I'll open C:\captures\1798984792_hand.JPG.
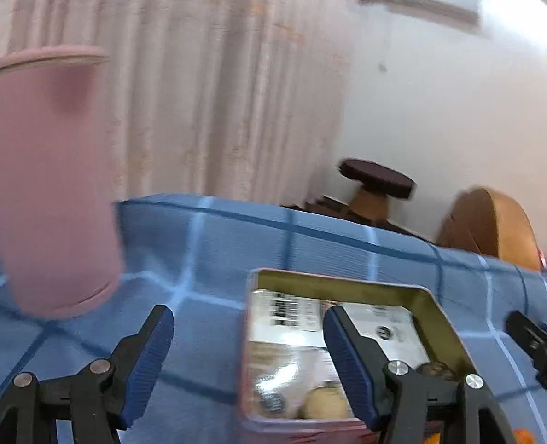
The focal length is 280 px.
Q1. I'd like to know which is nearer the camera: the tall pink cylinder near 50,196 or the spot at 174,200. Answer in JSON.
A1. {"value": "tall pink cylinder near 50,196"}

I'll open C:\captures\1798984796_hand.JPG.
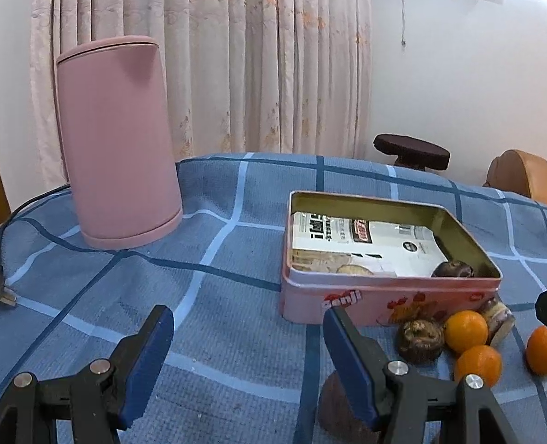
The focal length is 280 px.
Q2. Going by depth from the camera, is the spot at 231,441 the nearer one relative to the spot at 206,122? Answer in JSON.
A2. {"value": true}

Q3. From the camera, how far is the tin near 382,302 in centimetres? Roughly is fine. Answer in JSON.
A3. {"value_cm": 19}

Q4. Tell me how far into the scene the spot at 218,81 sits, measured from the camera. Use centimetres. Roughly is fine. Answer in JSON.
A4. {"value_cm": 108}

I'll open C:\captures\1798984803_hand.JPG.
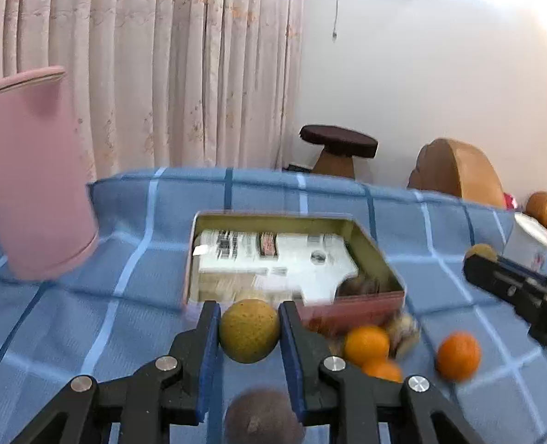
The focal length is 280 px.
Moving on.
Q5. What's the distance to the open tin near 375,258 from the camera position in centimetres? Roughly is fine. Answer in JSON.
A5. {"value_cm": 30}

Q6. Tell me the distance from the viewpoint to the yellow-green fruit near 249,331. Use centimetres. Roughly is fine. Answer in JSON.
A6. {"value_cm": 10}

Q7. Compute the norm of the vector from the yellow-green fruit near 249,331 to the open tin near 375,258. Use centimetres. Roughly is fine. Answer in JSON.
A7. {"value_cm": 23}

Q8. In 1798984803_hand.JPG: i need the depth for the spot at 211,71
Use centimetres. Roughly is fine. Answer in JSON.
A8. {"value_cm": 130}

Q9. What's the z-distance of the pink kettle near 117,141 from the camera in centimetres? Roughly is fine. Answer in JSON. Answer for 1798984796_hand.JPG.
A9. {"value_cm": 24}

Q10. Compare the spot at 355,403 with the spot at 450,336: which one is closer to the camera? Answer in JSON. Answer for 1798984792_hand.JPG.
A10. {"value": "spot at 355,403"}

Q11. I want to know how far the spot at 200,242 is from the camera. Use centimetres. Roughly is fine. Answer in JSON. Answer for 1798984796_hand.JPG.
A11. {"value_cm": 29}

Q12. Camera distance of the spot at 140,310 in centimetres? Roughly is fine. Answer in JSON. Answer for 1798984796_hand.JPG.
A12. {"value_cm": 20}

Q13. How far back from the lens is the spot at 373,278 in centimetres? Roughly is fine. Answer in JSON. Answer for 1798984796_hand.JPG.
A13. {"value_cm": 19}

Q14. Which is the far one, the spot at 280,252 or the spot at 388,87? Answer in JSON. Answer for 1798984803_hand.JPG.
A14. {"value": "spot at 388,87"}

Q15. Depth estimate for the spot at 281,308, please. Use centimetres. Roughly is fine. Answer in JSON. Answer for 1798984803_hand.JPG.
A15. {"value_cm": 11}

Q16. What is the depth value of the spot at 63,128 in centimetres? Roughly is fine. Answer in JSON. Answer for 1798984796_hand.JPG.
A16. {"value_cm": 23}

